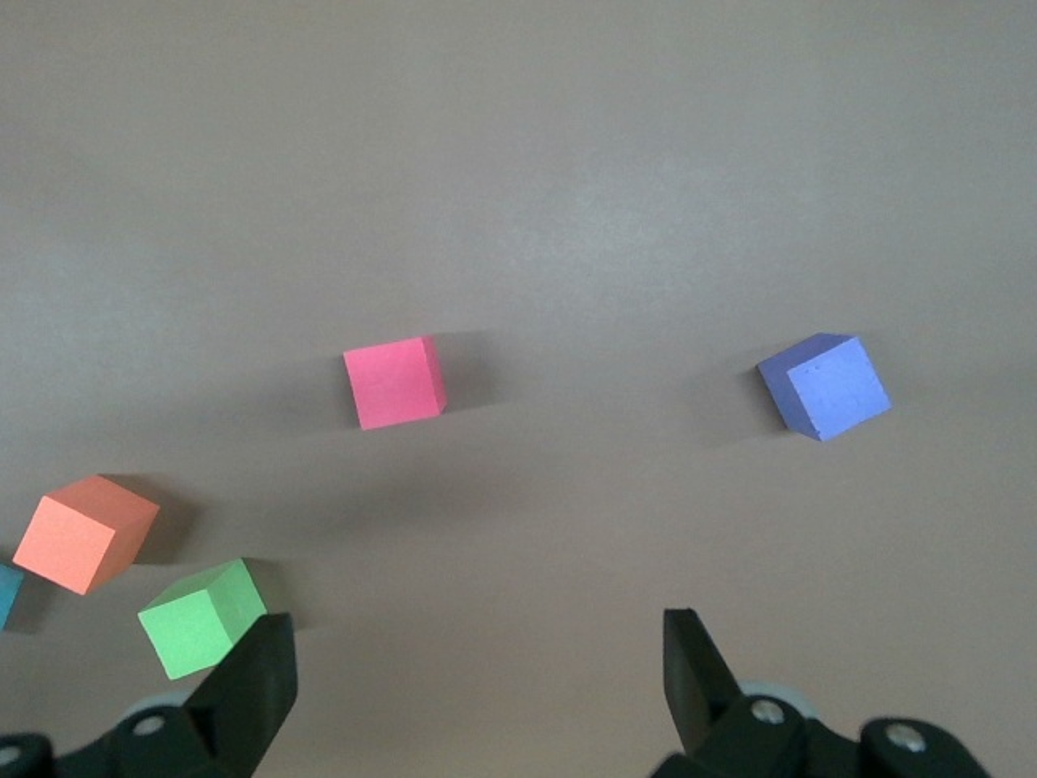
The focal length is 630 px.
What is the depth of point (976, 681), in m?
0.56
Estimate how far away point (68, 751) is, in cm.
55.9
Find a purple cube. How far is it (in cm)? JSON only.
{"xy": [822, 381], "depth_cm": 46.2}
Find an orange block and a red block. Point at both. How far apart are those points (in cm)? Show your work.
Orange block: at (88, 527), depth ≈ 46.6 cm
Red block: at (394, 376), depth ≈ 45.5 cm
Offset across the image ≈ 25.9 cm
Depth offset = 46.6 − 45.5 = 1.1 cm
Distance = √(offset across the image² + depth offset²) = √(25.9² + 1.1²) = 25.9 cm
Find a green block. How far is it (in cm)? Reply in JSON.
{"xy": [203, 615], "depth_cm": 47.7}
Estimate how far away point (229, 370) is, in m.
0.52
